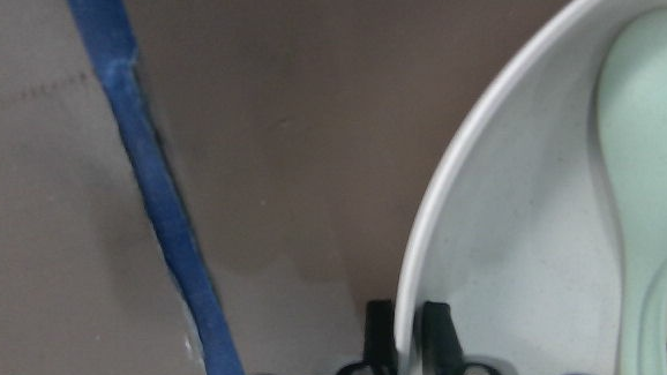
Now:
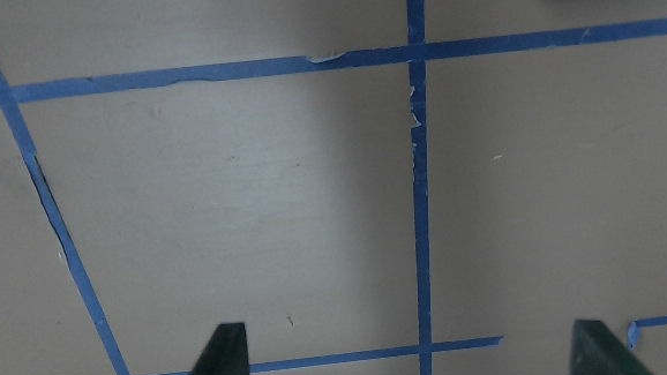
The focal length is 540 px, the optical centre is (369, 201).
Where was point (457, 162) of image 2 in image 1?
out of view
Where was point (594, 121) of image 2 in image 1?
out of view
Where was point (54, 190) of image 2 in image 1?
[183, 171]
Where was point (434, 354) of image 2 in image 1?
out of view
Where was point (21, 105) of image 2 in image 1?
out of view
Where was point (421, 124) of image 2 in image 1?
out of view
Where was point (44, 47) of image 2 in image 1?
out of view
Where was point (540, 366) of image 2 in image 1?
out of view
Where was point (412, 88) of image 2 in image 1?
out of view
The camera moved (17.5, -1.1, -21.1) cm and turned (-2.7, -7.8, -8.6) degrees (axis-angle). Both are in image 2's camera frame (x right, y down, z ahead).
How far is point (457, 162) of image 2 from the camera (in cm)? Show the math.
Match in image 1: out of view, so can't triangulate
Depth ≈ 35.1 cm
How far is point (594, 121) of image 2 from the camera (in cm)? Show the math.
Match in image 1: out of view, so can't triangulate
Depth ≈ 34.4 cm
